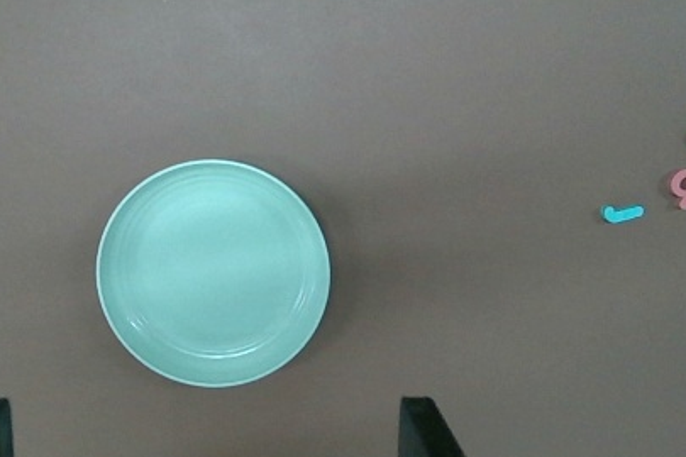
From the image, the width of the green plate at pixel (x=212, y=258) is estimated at 7.8 in.
